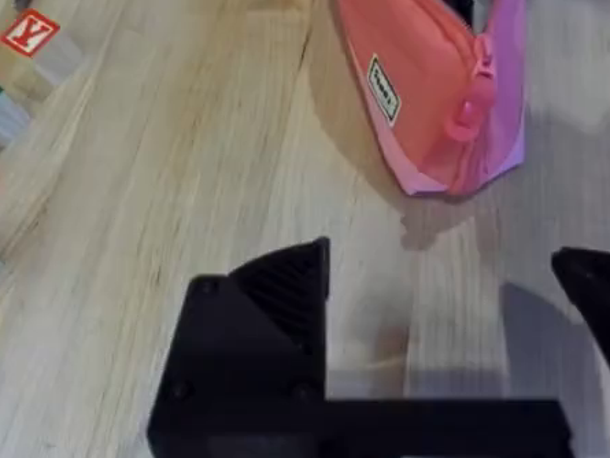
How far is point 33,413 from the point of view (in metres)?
0.272

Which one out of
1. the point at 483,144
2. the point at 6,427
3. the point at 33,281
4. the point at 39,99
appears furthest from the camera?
the point at 39,99

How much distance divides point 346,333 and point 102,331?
0.446 ft

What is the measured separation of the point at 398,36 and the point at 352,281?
0.132 meters

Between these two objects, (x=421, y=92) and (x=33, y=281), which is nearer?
(x=421, y=92)

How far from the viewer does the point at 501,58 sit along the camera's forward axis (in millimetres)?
230

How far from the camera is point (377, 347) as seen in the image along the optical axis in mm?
265

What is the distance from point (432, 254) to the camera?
0.920ft

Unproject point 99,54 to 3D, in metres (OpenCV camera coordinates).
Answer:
(-0.143, -0.122, 0.357)

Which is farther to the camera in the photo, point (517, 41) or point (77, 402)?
point (77, 402)

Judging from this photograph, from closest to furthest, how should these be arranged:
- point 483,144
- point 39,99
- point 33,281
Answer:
point 483,144 < point 33,281 < point 39,99

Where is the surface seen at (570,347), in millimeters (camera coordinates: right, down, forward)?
(139, 62, 255)

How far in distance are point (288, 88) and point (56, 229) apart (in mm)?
169

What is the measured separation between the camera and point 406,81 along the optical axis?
0.256m

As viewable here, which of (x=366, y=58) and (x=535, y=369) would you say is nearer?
(x=535, y=369)

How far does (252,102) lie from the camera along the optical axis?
330 mm

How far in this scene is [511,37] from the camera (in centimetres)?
24.1

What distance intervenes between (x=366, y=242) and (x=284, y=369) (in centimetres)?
17.1

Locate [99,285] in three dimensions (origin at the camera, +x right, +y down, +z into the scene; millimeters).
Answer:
(-118, 33, 294)

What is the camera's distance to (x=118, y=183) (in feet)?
1.043

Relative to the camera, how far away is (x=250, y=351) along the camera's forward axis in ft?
0.425

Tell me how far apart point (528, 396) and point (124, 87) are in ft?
1.025

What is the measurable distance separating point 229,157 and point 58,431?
0.178m
